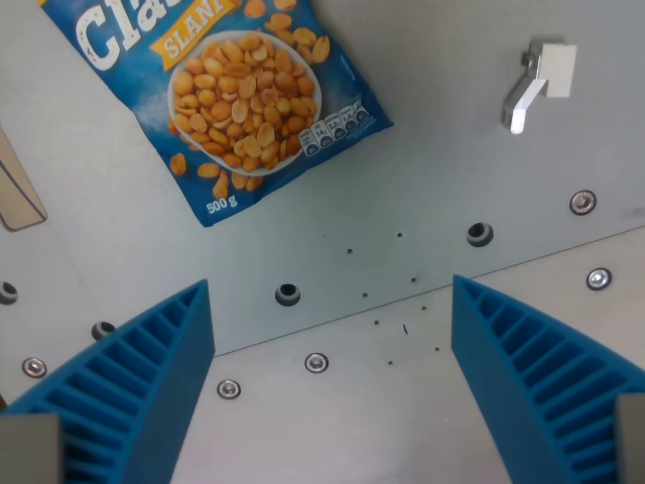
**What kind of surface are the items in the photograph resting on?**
A smooth, light grey surface with holes

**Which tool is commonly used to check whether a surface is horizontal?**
A spirit level

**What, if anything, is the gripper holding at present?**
Nothing

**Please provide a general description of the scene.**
Two blue, ribbed gripper fingers extend into the view from the lower corners, above a pale grey surface dotted with holes and metal fittings. A blue bag of peanuts lies near the top, with a small white and metallic part at the upper right. A tan object is partly visible at the left edge.

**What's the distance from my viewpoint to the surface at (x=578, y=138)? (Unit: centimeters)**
About 39.0 cm.

